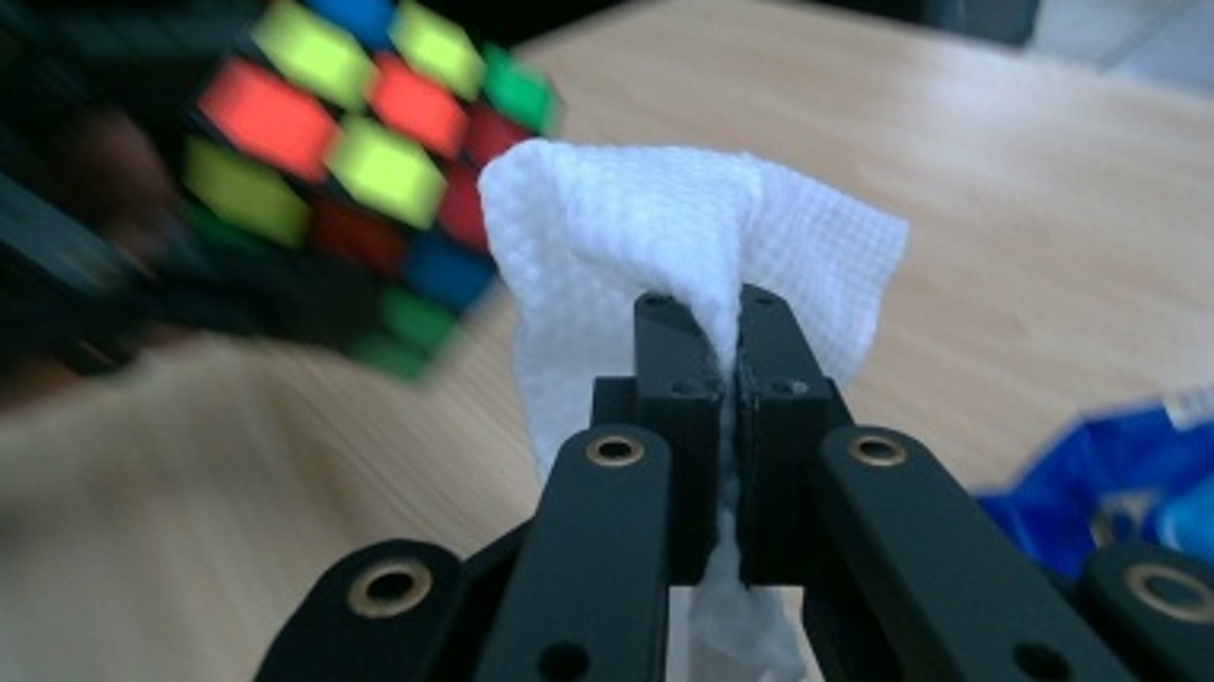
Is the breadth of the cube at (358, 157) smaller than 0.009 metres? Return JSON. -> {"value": false}
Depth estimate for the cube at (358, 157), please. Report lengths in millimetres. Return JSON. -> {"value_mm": 134}
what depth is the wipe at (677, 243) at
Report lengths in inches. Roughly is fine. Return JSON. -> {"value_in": 4}
